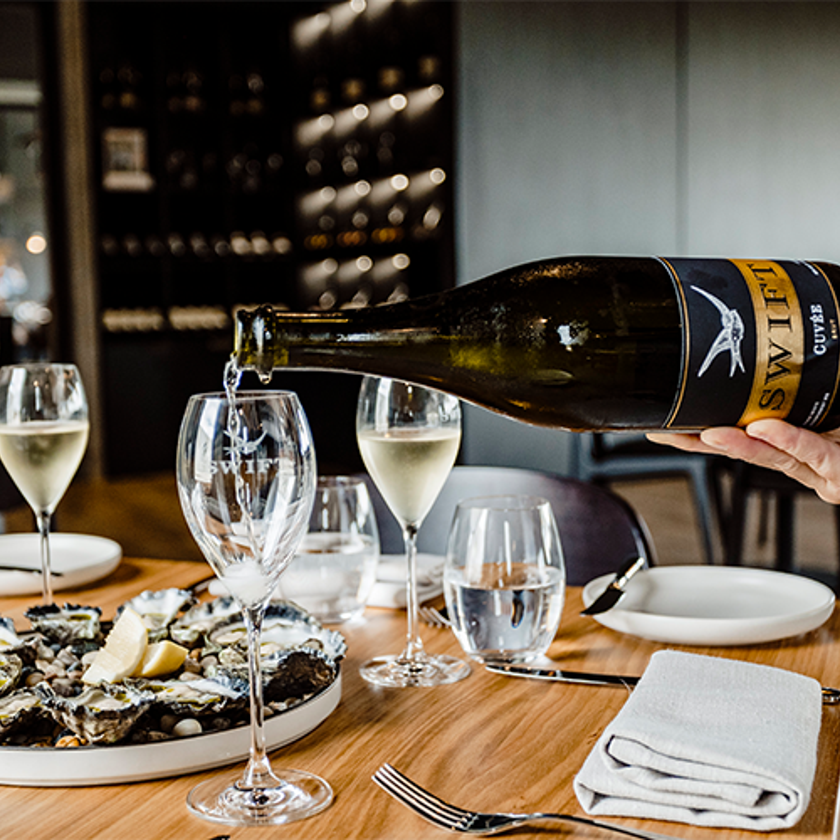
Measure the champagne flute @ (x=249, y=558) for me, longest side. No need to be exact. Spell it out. Two hundred three millimetres.
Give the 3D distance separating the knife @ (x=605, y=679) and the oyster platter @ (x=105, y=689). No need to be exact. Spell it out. Two hundred eighty-nine millimetres.
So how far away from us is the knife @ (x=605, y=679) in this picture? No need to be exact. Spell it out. Eight hundred twenty-nine millimetres.
